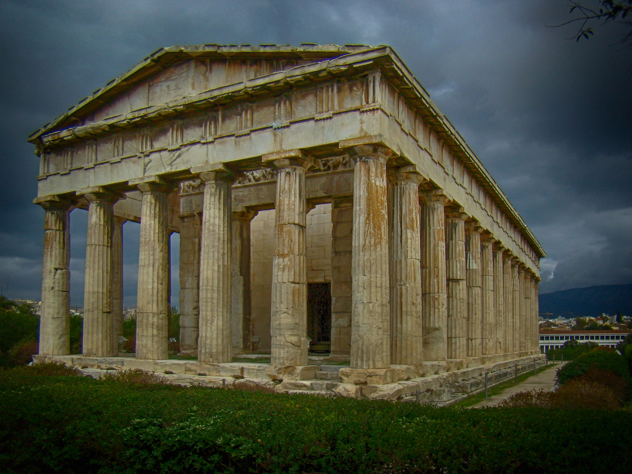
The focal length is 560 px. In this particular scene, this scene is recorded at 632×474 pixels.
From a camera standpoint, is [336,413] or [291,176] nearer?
[336,413]

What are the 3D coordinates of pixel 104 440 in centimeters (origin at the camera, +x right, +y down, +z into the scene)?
(-343, 330, 906)

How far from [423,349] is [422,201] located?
5.01 m

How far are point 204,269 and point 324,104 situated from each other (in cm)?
620

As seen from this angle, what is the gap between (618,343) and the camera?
79.0m

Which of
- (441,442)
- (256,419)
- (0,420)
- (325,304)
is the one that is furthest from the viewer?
(325,304)

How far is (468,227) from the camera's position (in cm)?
2430

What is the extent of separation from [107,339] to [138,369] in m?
3.67

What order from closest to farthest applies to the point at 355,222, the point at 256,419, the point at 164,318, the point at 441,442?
the point at 441,442, the point at 256,419, the point at 355,222, the point at 164,318

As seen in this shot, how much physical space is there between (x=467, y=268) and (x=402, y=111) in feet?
34.3

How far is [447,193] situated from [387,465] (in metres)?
13.8

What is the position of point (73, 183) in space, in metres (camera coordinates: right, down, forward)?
(-9.08, -2.00, 20.92)

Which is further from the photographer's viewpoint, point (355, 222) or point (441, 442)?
point (355, 222)

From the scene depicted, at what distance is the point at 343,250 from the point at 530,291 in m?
26.6

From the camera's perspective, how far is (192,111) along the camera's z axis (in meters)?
18.0

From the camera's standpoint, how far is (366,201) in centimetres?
1446

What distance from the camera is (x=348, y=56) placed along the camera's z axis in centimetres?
1466

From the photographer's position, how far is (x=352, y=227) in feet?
63.3

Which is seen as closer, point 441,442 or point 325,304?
point 441,442

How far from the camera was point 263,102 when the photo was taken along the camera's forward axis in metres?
16.7

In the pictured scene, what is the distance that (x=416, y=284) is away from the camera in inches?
645

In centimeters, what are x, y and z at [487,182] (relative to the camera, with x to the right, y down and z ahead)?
(772, -244, 2511)

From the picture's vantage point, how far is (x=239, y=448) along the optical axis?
25.3 ft
